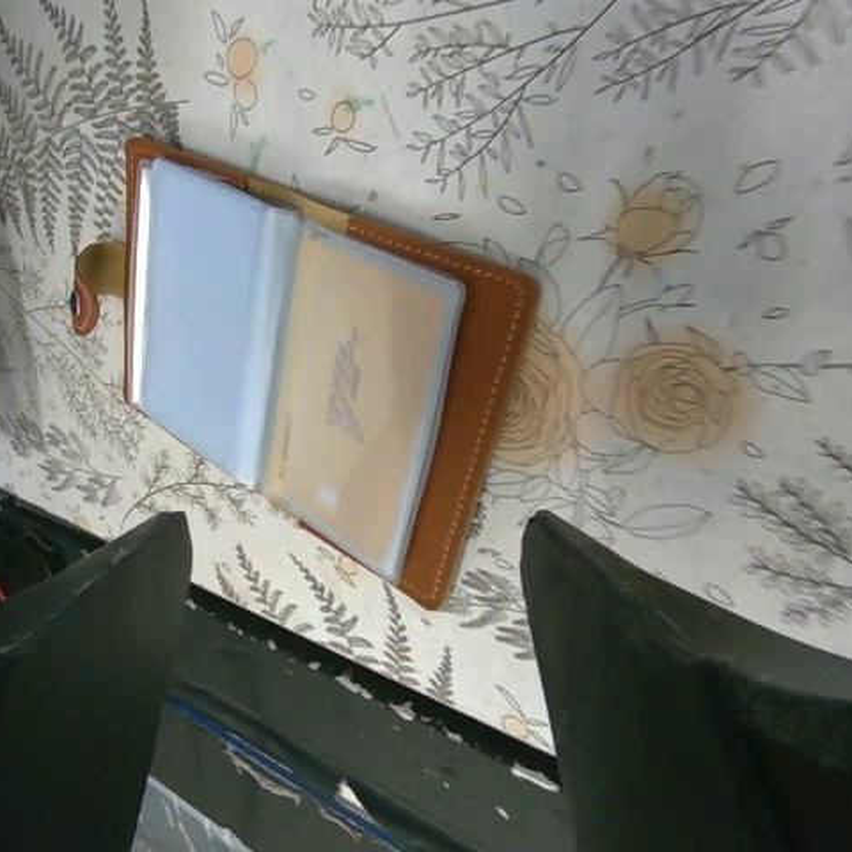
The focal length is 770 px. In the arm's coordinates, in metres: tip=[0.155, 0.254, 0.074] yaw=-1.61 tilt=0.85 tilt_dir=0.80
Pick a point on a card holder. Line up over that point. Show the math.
Card holder: at (492, 323)
Going straight down, the gripper lands at: (531, 433)
Offset right in the image ≈ -0.010 m
Offset up in the image ≈ 0.029 m
Image right, in the arm's axes = (cos(yaw), sin(yaw)) = (cos(-1.61), sin(-1.61)) = (-0.039, -0.999)
Image up, in the arm's axes = (-sin(yaw), cos(yaw)) = (0.999, -0.039)
Move = offset right · image right + offset up · image up = -0.010 · (-0.039, -0.999) + 0.029 · (0.999, -0.039) = (0.029, 0.009) m
Goal = tip + move = (0.155, 0.254) + (0.029, 0.009) = (0.184, 0.263) m
Distance to move = √(0.029² + 0.009²) = 0.030 m
Already lined up (within 0.02 m)? 0.030 ≥ 0.02, so no
